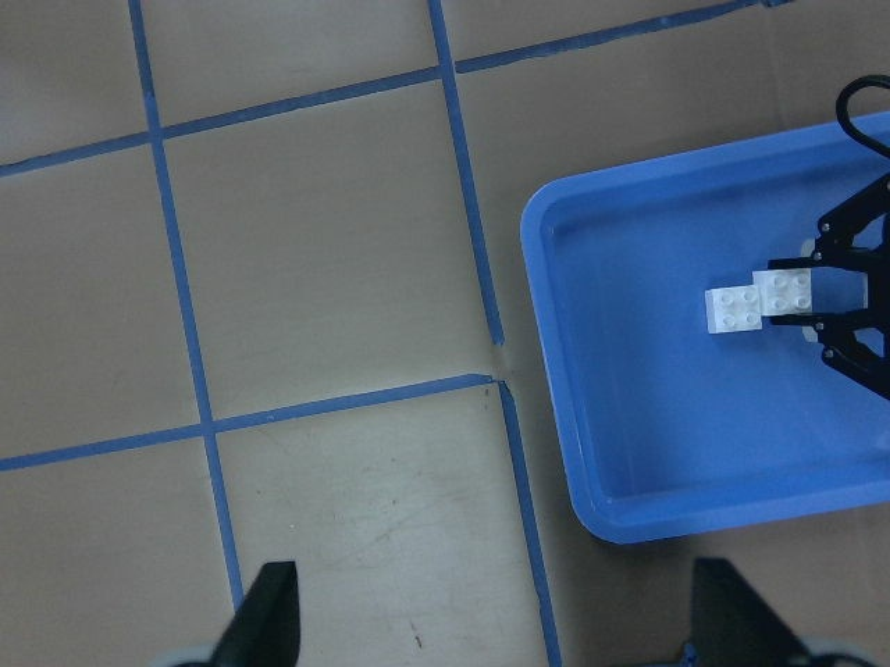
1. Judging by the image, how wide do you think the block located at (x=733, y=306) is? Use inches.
I'd say 1.4 inches.
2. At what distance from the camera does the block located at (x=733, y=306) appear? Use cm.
That's 46.4 centimeters.
